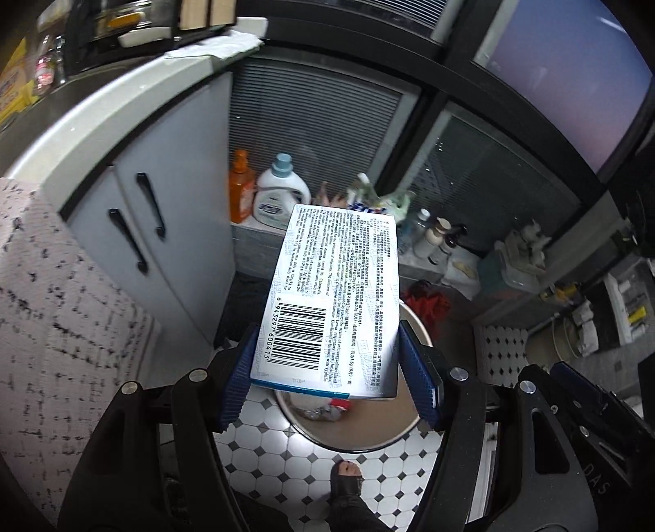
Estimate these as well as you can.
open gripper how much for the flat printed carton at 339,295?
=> approx. 63 millimeters
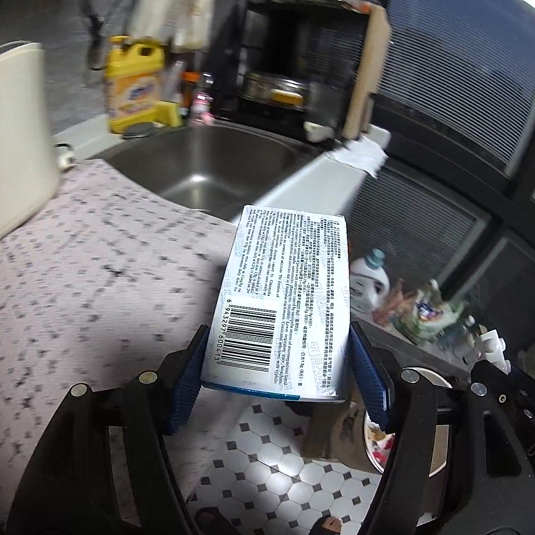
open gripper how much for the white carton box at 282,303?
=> approx. 64 millimeters
